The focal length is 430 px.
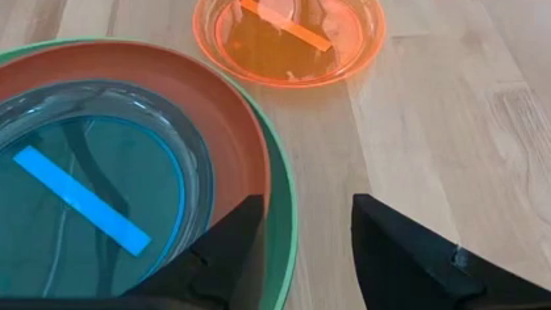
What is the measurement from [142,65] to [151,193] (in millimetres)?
82

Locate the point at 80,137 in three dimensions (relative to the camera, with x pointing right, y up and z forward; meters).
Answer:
(-0.115, 0.011, 0.249)

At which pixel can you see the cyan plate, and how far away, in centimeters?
(66, 201), 23.0 centimeters

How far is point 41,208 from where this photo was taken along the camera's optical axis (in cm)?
22.9

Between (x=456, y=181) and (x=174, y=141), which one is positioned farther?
(x=456, y=181)

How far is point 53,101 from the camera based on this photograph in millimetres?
247

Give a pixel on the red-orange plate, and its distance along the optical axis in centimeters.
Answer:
[222,109], 24.7 centimeters

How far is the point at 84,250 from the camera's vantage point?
21.7cm

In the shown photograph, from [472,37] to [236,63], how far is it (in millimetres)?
200

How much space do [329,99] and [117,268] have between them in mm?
186

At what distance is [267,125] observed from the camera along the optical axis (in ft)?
0.795

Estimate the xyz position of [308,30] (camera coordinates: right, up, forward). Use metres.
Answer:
(0.027, 0.104, 0.355)

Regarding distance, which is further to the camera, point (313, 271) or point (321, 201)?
point (321, 201)

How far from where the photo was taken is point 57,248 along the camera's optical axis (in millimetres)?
218

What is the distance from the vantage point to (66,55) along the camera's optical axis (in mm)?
255

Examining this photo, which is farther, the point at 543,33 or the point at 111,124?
the point at 543,33

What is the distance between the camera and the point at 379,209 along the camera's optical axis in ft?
0.316

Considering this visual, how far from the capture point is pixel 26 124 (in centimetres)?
24.2

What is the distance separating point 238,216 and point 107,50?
0.209 metres
